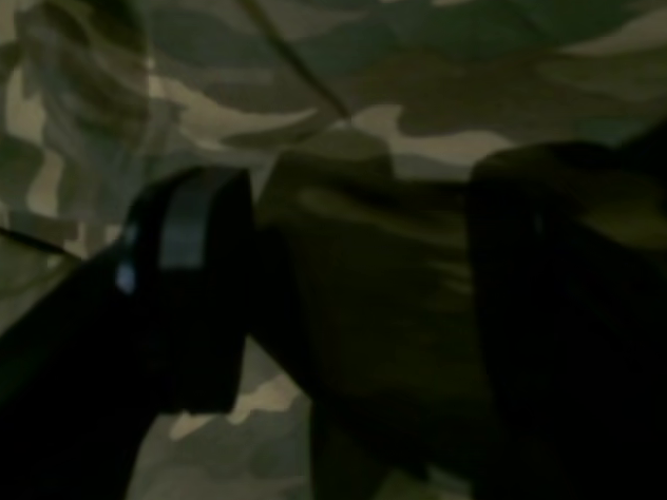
1. Please report the distance between the lens and the spot at (94, 120).
(A) 27.7cm (B) 48.1cm (C) 16.0cm
(C)
2. Need depth of the spot at (77, 141) from the camera.
(A) 91.0cm (B) 16.4cm (C) 51.4cm (D) 29.0cm
(B)
3. Give the depth of the spot at (109, 152) relative to the camera.
(A) 7.5cm (B) 15.9cm
(B)
4. Tell me the distance from the viewpoint to the spot at (108, 184).
(A) 8.1cm (B) 16.1cm
(B)
5. How far does the spot at (25, 205) lie from the point of view of this shot?
(A) 25.5cm (B) 17.5cm (C) 54.3cm (D) 37.2cm
(B)
6. Camera-to-spot at (3, 179) range?
(A) 38.0cm (B) 18.0cm
(B)
7. Straight-line distance, the spot at (108, 184) to the spot at (109, 152)?
0.9cm
8. Camera distance of the spot at (83, 143)?
(A) 4.0cm (B) 16.3cm (C) 8.1cm
(B)
